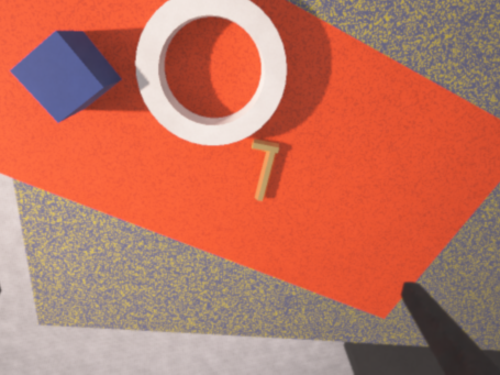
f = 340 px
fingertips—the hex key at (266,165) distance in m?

0.203

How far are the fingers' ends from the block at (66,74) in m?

0.192

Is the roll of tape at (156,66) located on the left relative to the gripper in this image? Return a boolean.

true

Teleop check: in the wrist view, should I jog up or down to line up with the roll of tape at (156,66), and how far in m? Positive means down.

-0.044

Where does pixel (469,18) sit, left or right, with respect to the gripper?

right

